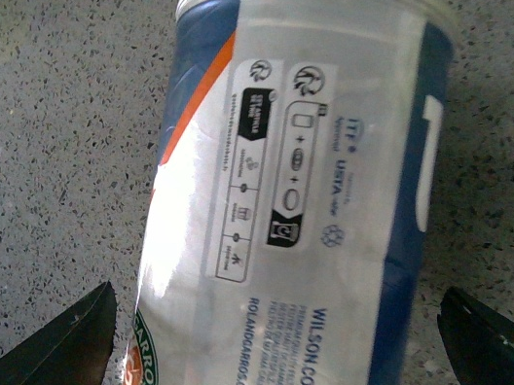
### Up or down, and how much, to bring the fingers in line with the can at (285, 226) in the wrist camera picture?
I'd say 0.031 metres up.

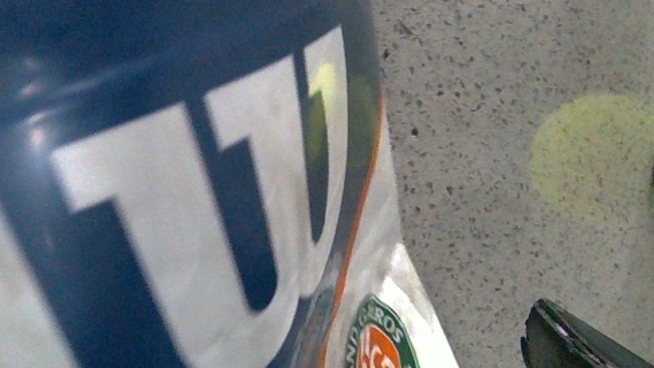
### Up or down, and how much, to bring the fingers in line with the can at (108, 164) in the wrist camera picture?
I'd say 0.032 metres up.

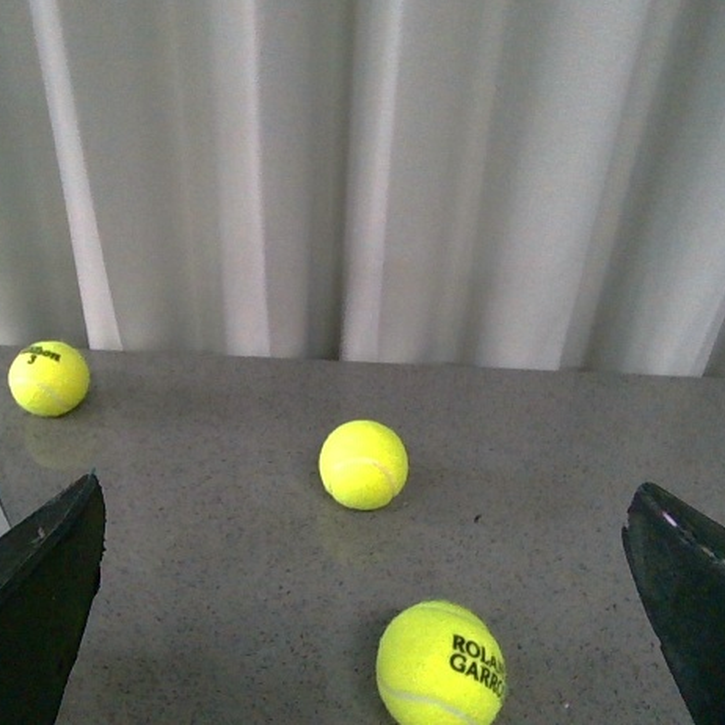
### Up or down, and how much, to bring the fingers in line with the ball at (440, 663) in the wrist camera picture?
I'd say 0.214 metres down.

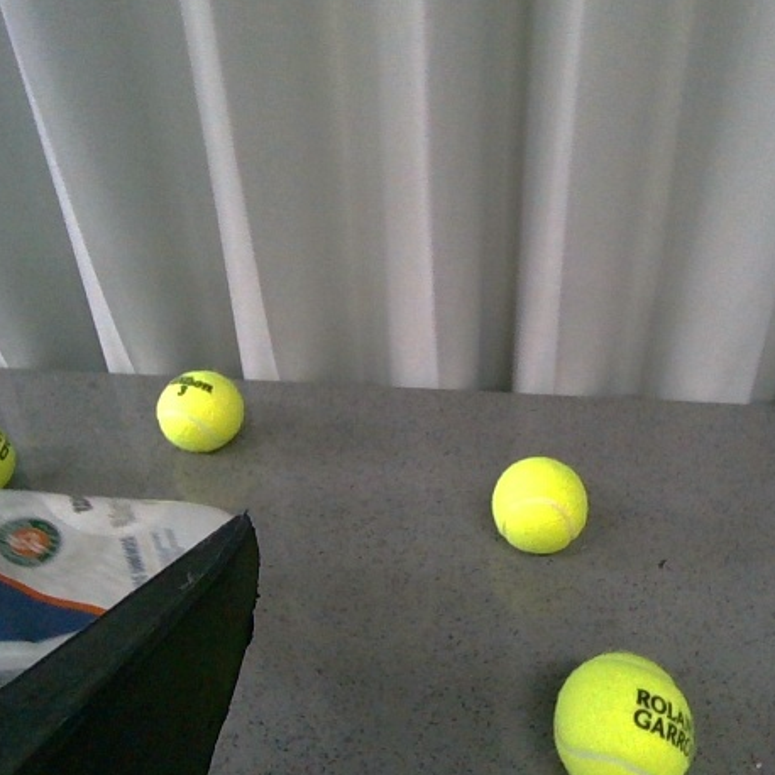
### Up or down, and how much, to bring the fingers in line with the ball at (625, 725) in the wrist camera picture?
I'd say 0.215 metres down.

